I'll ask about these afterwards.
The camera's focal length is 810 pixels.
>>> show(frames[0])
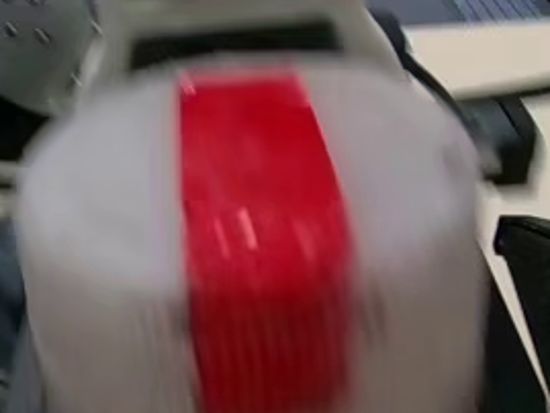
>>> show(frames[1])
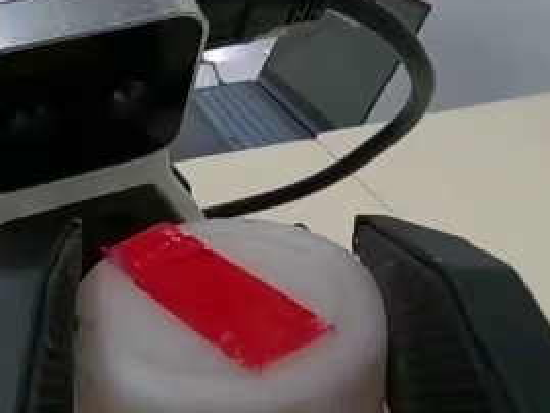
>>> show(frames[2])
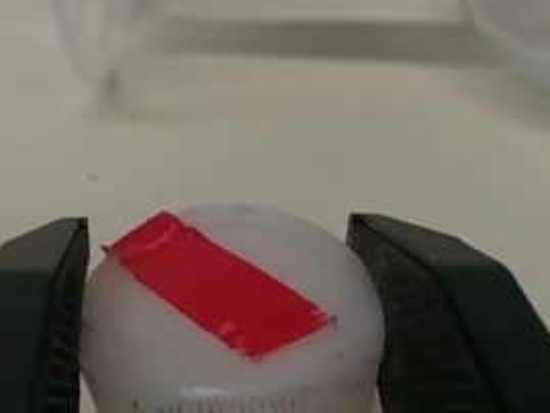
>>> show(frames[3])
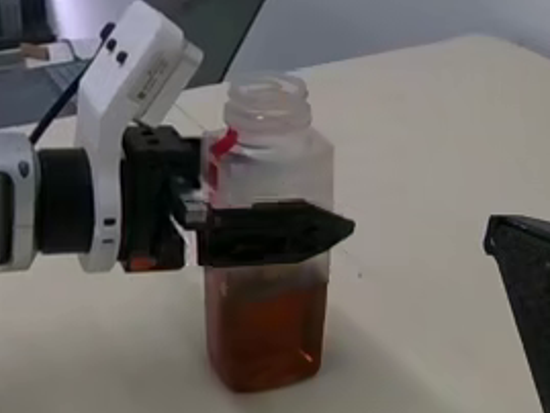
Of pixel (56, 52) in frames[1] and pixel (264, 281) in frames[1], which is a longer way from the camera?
pixel (56, 52) in frames[1]
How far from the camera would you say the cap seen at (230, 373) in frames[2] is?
7.9 centimetres
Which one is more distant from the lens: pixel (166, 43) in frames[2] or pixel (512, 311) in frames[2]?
pixel (166, 43) in frames[2]
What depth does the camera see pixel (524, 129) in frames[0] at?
13.4 centimetres
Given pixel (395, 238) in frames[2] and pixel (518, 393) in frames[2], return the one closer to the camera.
pixel (518, 393) in frames[2]
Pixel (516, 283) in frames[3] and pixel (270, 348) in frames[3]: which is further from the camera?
pixel (270, 348) in frames[3]
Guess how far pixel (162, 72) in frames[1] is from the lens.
12.5 centimetres
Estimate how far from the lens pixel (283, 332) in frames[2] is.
8.3 centimetres
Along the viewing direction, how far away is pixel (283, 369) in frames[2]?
8.0 centimetres
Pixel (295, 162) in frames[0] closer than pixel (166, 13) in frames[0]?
yes
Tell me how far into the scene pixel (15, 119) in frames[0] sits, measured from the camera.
26.2 centimetres
